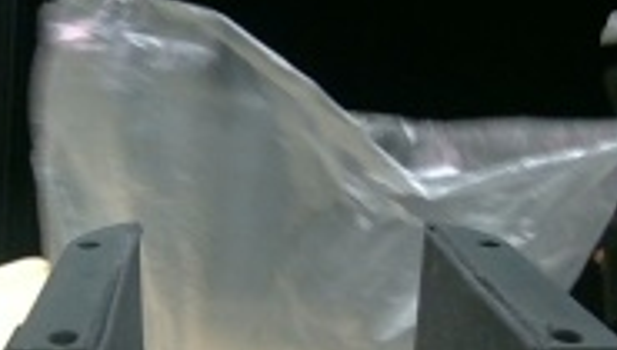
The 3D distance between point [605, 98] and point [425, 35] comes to 0.27 m.
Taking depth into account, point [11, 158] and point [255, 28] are 0.63 m apart.
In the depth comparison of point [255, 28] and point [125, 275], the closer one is point [125, 275].
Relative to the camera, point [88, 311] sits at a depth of 0.08 m.
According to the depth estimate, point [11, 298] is 0.58 m from the camera.
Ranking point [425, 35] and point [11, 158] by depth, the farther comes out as point [11, 158].
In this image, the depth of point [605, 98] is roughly 1.05 m.
